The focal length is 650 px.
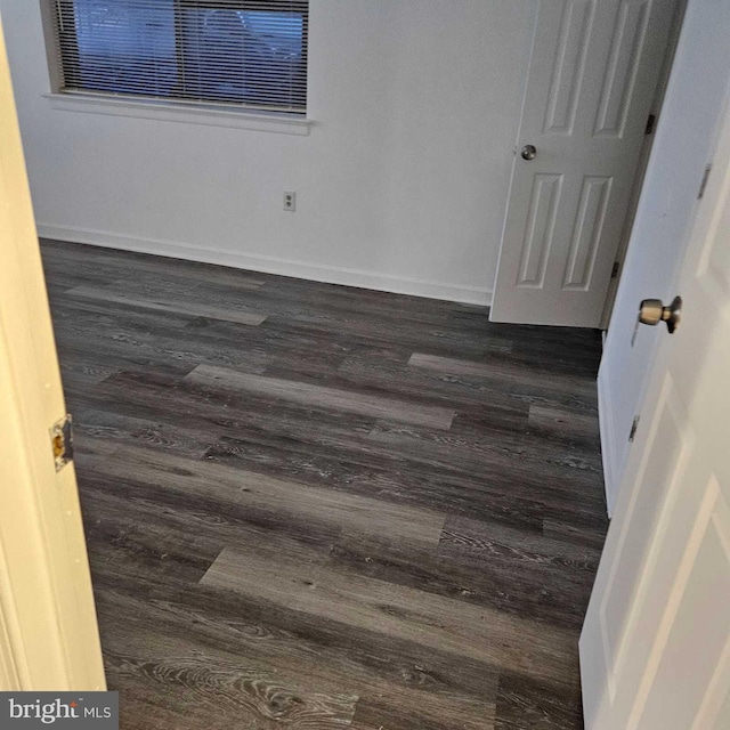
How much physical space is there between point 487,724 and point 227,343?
2055mm

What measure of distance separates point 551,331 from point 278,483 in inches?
73.3

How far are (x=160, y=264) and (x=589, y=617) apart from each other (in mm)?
3314

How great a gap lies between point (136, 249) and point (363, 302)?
64.0 inches

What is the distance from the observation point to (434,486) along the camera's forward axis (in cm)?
213

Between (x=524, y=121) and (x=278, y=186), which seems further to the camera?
(x=278, y=186)

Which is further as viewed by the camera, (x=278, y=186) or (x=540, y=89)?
(x=278, y=186)

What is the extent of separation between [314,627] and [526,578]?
0.60 metres

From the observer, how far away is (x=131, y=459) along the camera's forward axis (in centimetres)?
218

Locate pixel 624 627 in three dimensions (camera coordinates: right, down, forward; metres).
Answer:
(0.46, 0.47, 1.17)

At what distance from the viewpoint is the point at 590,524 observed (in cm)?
201

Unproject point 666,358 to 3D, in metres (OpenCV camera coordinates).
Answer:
(0.52, -0.01, 1.12)

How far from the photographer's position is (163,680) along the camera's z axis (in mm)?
1443

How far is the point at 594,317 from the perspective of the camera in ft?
11.1

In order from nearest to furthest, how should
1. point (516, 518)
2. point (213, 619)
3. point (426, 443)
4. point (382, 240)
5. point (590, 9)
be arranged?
point (213, 619) → point (516, 518) → point (426, 443) → point (590, 9) → point (382, 240)

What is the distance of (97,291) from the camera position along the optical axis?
11.6 ft

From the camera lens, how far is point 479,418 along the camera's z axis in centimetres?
254

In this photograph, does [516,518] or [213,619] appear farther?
[516,518]

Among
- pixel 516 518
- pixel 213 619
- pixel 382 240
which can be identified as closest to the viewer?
pixel 213 619

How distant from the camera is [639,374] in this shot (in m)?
2.03

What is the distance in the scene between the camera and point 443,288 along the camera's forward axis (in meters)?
3.72

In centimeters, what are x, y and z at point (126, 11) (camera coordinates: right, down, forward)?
(-135, -199, 368)

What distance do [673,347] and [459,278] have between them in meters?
2.65
